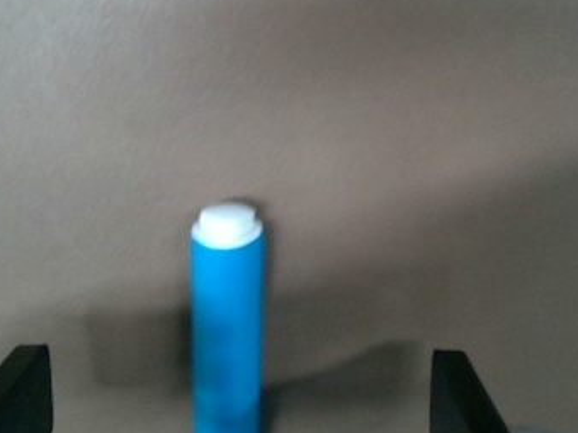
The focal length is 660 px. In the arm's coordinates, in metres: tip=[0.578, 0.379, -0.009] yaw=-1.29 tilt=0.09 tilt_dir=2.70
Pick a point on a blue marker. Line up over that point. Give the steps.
Blue marker: pixel (228, 233)
Going straight down, the gripper lands at: (248, 365)
Error right in the image ≈ -0.002 m
Error up in the image ≈ 0.039 m
Image right, in the arm's axes = (cos(yaw), sin(yaw)) = (cos(-1.29), sin(-1.29)) = (0.277, -0.961)
Image up, in the arm's axes = (-sin(yaw), cos(yaw)) = (0.961, 0.277)
Move = error right × image right + error up × image up = -0.002 × (0.277, -0.961) + 0.039 × (0.961, 0.277) = (0.037, 0.013) m
Target = tip + move = (0.578, 0.379) + (0.037, 0.013) = (0.615, 0.392) m
Distance to move = √(0.037² + 0.013²) = 0.039 m
Already lined up (within 0.02 m)? 0.039 ≥ 0.02, so no
